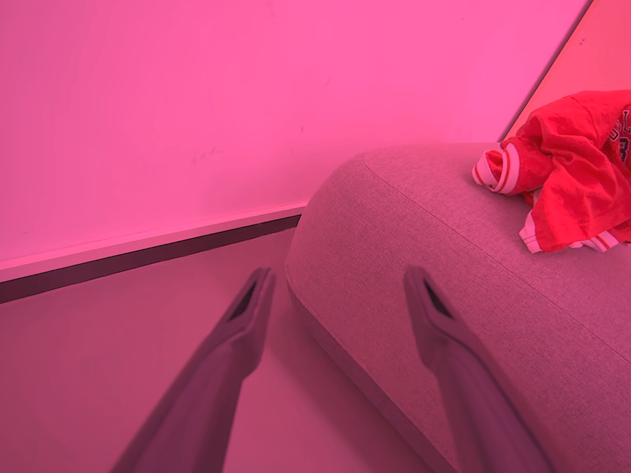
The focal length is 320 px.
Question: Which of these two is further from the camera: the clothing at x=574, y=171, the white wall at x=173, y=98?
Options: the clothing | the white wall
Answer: the white wall

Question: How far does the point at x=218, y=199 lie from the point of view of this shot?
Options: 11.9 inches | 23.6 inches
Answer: 23.6 inches

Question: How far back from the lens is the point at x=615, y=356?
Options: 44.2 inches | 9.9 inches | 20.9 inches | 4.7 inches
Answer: 9.9 inches

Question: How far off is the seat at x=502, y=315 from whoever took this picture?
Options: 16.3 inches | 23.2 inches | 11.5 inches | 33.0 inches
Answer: 11.5 inches

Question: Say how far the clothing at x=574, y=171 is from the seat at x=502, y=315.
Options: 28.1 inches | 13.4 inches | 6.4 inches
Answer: 6.4 inches

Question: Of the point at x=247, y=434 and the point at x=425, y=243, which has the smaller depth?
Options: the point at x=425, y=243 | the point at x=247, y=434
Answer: the point at x=425, y=243

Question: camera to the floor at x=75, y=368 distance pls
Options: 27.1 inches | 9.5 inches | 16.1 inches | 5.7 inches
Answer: 16.1 inches

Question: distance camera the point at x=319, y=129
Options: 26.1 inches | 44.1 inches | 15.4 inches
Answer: 26.1 inches

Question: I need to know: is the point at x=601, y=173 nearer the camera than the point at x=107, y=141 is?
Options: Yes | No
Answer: Yes

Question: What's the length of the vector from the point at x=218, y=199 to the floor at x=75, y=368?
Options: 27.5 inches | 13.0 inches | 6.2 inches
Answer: 13.0 inches

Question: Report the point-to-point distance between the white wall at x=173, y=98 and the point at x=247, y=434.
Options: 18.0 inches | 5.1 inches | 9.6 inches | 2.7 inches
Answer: 18.0 inches

